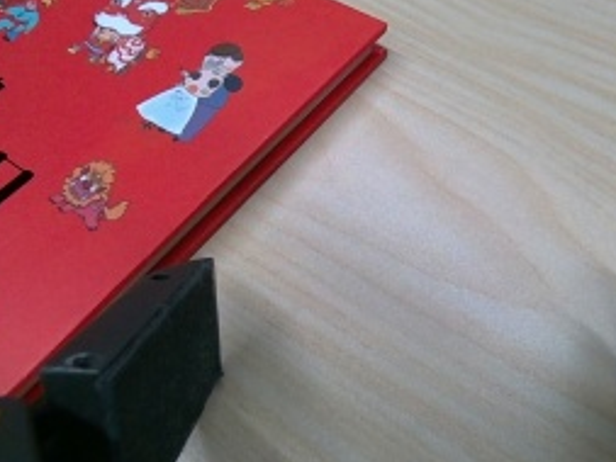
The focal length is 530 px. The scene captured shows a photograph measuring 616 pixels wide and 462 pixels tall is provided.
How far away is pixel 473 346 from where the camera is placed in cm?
10.0

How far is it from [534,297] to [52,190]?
10.2 cm

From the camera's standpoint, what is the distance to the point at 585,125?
4.94 inches

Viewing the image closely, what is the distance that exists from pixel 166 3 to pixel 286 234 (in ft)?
0.242

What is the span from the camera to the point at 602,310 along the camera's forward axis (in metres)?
0.100

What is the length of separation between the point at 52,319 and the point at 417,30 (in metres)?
0.117

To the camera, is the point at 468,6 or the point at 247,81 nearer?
the point at 247,81

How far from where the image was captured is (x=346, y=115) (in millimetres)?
134

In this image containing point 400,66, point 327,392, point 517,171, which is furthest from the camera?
point 400,66

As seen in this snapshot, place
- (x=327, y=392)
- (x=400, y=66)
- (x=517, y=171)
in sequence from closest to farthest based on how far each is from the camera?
(x=327, y=392) < (x=517, y=171) < (x=400, y=66)

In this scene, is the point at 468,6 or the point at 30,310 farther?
the point at 468,6

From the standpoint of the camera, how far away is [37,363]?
9.6 centimetres

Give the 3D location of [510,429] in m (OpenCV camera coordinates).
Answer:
(0.037, 0.036, 0.091)

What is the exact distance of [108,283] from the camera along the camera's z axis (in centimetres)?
10.3

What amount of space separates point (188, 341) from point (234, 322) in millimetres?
29

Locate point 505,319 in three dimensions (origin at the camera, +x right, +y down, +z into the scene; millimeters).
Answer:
(40, 18, 102)

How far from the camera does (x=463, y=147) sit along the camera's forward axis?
4.94 inches

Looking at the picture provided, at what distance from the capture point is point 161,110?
0.410 ft

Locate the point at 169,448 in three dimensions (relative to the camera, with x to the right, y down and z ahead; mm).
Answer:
(-18, 29, 73)

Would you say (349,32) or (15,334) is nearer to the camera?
(15,334)

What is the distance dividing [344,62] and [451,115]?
0.097 ft

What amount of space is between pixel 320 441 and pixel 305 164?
6.3 centimetres

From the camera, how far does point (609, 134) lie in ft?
0.405
